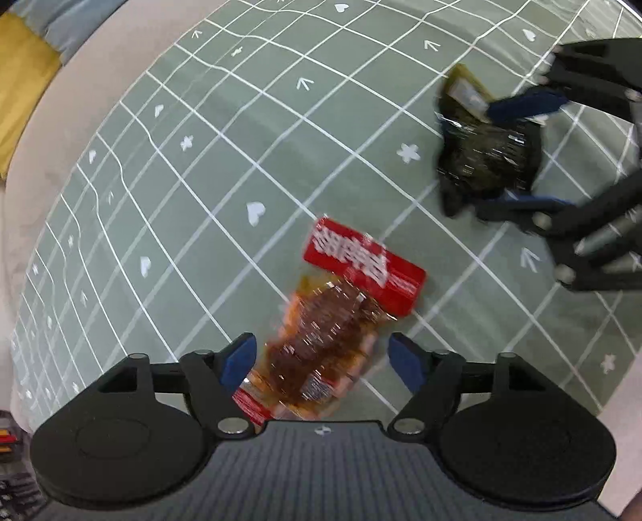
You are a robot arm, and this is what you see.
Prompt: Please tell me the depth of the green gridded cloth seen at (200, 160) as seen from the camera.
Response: 206mm

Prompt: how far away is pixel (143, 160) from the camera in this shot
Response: 226mm

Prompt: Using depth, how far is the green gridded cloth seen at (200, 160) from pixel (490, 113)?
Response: 201mm

